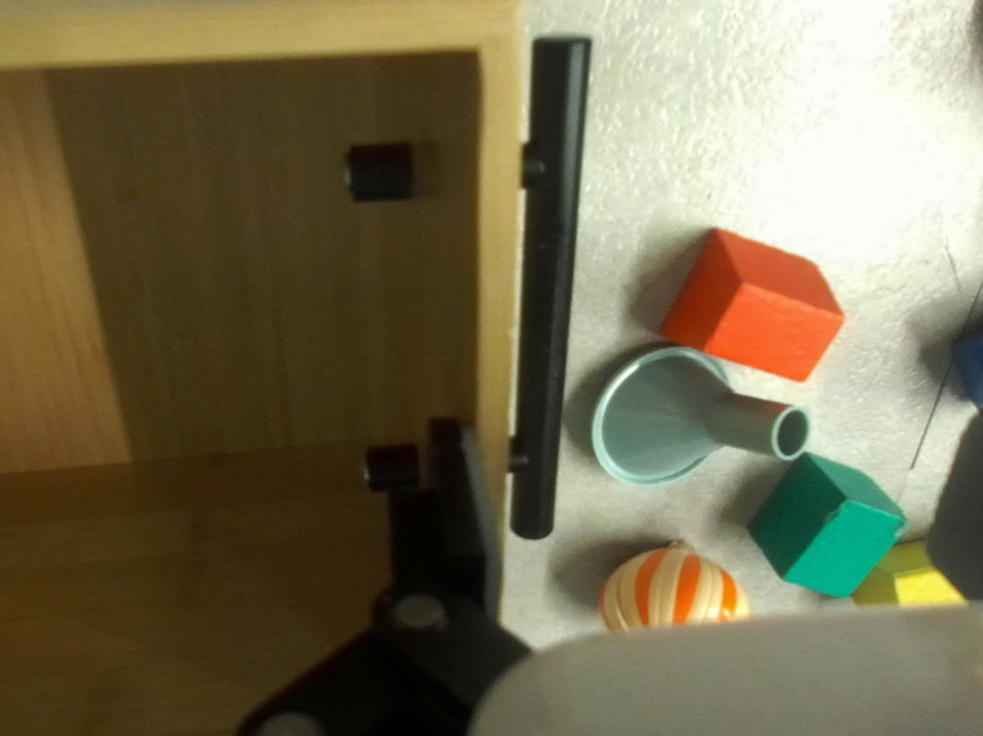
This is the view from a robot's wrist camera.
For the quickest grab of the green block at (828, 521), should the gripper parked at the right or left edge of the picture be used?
right

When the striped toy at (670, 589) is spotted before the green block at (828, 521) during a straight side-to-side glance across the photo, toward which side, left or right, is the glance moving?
right

